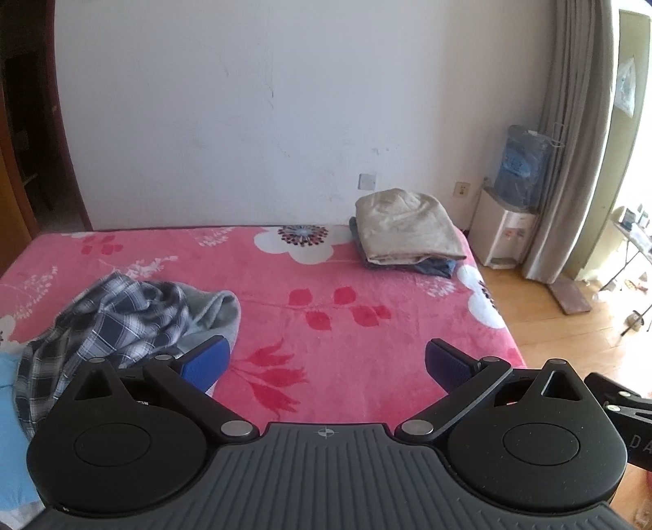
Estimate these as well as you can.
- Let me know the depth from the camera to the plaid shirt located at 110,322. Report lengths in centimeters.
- 25.8 cm
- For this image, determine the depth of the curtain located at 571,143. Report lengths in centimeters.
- 99.3 cm
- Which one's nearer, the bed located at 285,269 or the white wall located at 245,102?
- the bed
